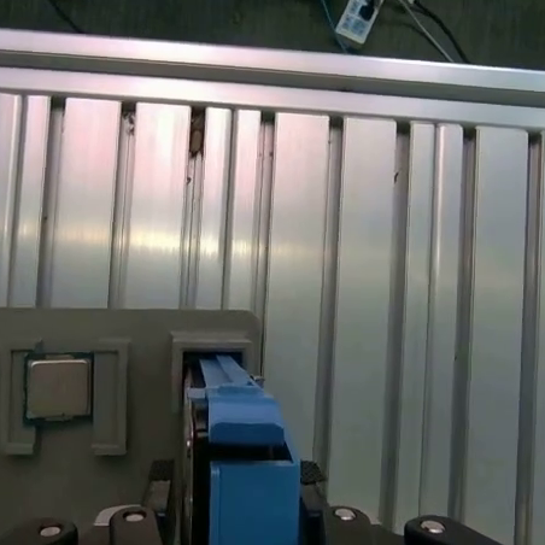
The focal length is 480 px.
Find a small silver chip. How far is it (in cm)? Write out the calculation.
Position in the image: (57, 381)
Edges: (27, 389), (89, 389)
Size in pixels = 89 - 27 = 62 px
Real size ~ 3.1 cm
Distance = focal length * real size / size in pixels = 480 * 3.1 / 62 = 24.0 cm
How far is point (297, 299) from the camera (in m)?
0.272
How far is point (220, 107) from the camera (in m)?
0.275
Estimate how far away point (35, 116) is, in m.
0.270
